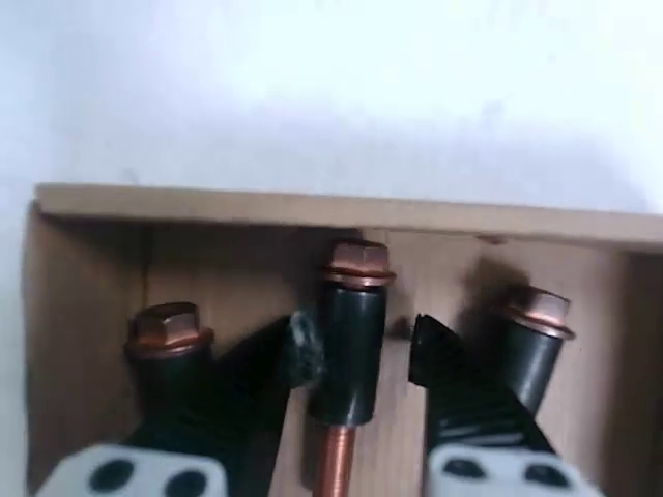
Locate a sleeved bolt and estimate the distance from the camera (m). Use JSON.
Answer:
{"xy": [344, 311], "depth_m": 0.119}

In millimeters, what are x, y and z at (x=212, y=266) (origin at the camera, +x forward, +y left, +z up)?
(133, 36, -5)

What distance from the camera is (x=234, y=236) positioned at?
133 millimetres

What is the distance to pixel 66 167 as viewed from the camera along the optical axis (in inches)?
4.95

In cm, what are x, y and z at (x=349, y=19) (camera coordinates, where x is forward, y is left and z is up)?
(13.2, -0.3, 6.5)

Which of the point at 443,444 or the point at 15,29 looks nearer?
the point at 443,444

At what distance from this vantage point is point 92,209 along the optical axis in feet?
0.265

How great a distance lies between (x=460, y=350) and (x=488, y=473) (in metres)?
0.039

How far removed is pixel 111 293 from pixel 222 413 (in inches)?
1.72

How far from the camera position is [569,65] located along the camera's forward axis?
0.136 meters

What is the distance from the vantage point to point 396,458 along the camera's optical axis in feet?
0.463

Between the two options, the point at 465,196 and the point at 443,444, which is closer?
the point at 443,444

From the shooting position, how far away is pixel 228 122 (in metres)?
0.131

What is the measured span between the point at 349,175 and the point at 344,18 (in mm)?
44

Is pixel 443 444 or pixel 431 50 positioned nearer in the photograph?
pixel 443 444

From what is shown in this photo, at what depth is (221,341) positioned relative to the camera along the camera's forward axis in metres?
0.135

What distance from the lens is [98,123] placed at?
0.410 ft

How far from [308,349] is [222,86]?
0.076 meters
